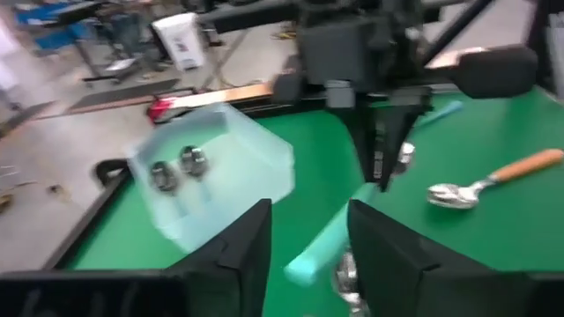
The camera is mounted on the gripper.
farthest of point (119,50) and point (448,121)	point (119,50)
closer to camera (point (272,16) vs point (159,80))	point (272,16)
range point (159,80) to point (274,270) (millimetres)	3857
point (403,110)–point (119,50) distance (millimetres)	4896
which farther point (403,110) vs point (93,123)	point (93,123)
